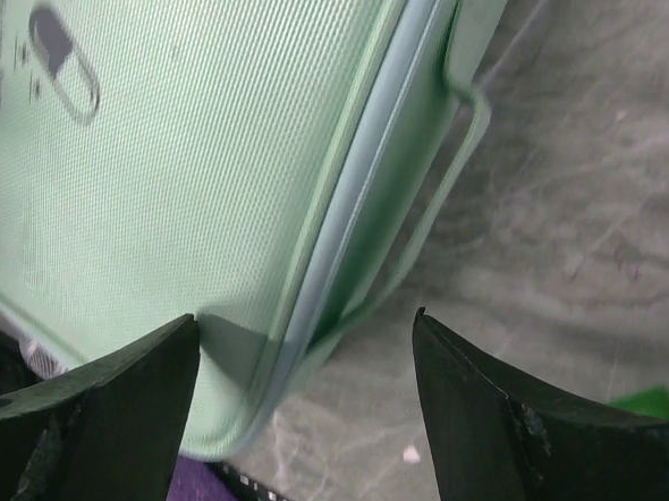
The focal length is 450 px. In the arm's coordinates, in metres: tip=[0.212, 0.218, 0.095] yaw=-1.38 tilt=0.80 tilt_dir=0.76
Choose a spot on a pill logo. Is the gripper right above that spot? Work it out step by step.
Pill logo: pixel (65, 62)
Going straight down, the gripper lands at: (305, 324)
Error right in the image ≈ -0.072 m
Error up in the image ≈ 0.084 m
Image right, in the arm's axes = (cos(yaw), sin(yaw)) = (cos(-1.38), sin(-1.38)) = (0.190, -0.982)
Image up, in the arm's axes = (-sin(yaw), cos(yaw)) = (0.982, 0.190)
Move = error right · image right + error up · image up = -0.072 · (0.190, -0.982) + 0.084 · (0.982, 0.190) = (0.069, 0.087) m
Goal = tip + move = (0.212, 0.218) + (0.069, 0.087) = (0.281, 0.305) m
Distance to move = √(0.069² + 0.087²) = 0.111 m
Lined up (within 0.02 m)? 0.111 ≥ 0.02, so no
